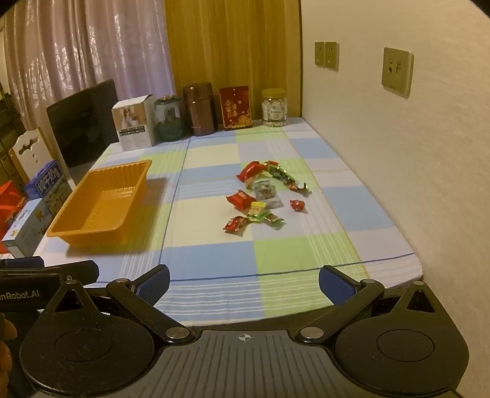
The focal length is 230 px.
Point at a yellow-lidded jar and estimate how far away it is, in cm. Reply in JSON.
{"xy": [274, 101], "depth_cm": 77.0}
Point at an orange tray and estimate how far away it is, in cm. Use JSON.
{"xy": [96, 213], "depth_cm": 51.2}
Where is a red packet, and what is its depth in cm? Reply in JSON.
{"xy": [233, 98], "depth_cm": 75.4}
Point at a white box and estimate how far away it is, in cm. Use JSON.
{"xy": [133, 116], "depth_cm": 71.0}
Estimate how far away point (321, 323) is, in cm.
6.1
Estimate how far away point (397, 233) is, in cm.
38.4
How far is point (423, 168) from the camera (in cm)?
30.5
